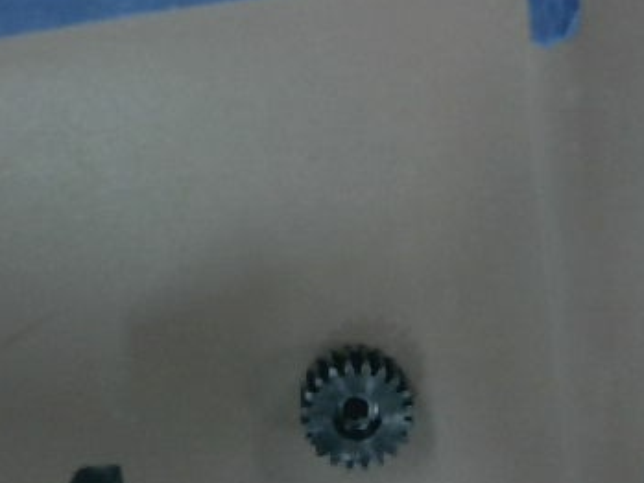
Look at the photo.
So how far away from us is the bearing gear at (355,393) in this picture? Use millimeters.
166 mm
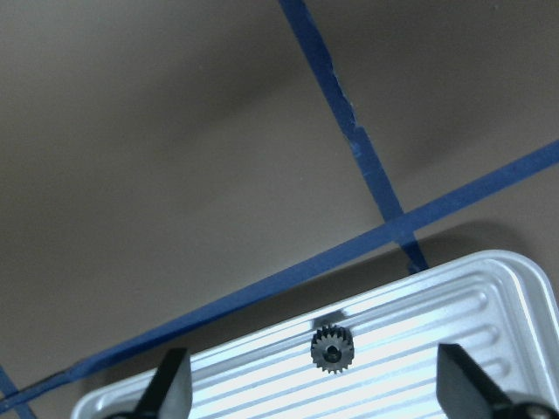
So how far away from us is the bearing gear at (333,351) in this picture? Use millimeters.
204 mm
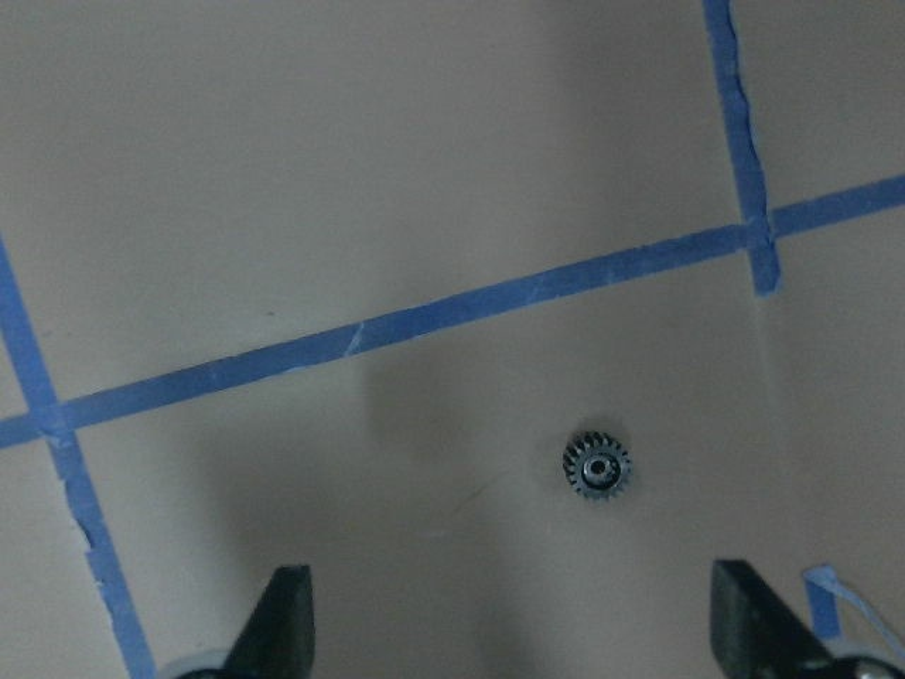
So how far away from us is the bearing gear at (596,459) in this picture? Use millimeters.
224 mm
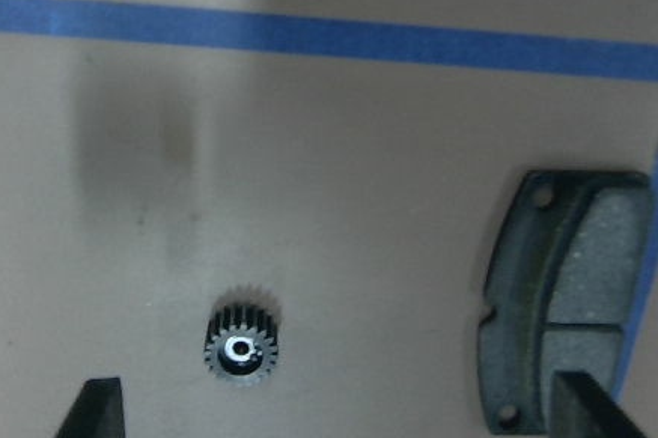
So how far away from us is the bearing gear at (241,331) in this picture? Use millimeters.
200 mm
